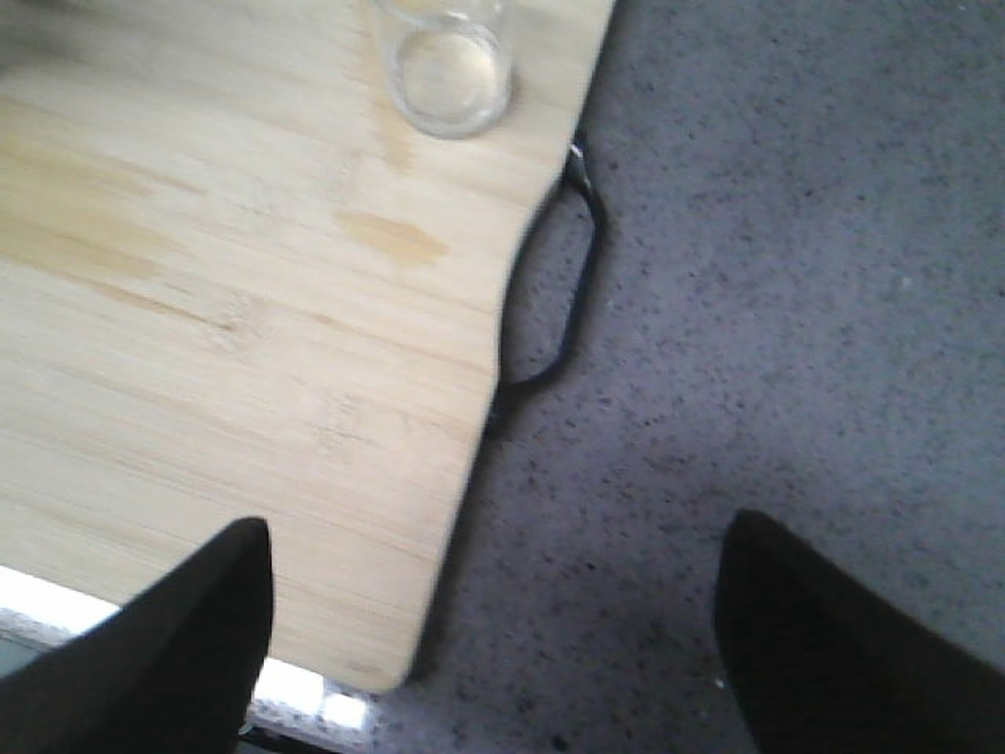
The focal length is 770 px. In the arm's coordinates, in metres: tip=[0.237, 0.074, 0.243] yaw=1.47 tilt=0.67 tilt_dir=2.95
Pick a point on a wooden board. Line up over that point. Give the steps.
Wooden board: at (253, 270)
Where the gripper would land: (484, 589)
Gap right in the image ≈ -0.072 m
Gap up in the image ≈ 0.099 m
Image right, in the arm's axes = (cos(yaw), sin(yaw)) = (cos(1.47), sin(1.47)) = (0.101, 0.995)
Image up, in the arm's axes = (-sin(yaw), cos(yaw)) = (-0.995, 0.101)
Move = gap right × image right + gap up × image up = -0.072 × (0.101, 0.995) + 0.099 × (-0.995, 0.101) = (-0.106, -0.062) m
Goal = tip + move = (0.237, 0.074) + (-0.106, -0.062) = (0.131, 0.012) m
Distance to move = √((-0.106)² + (-0.062)²) = 0.123 m
Already lined up (within 0.02 m)? 0.123 ≥ 0.02, so no
